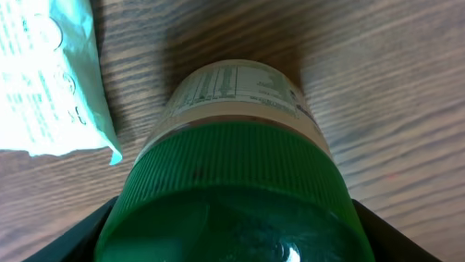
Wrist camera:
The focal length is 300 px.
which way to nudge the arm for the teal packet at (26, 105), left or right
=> left
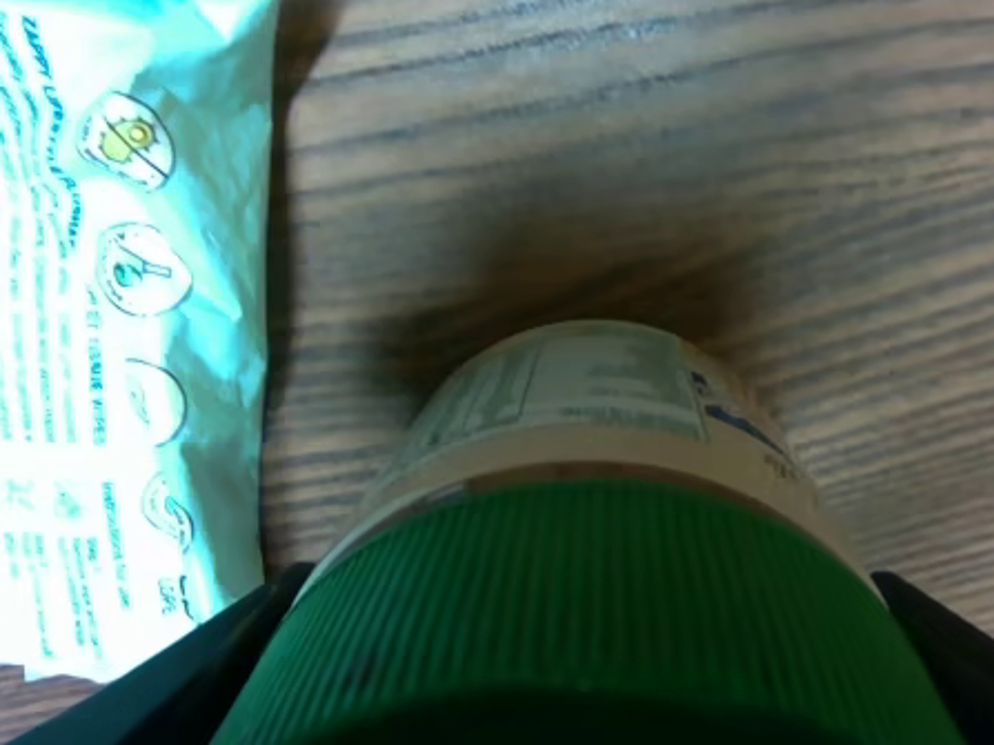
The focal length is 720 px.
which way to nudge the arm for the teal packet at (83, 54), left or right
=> left
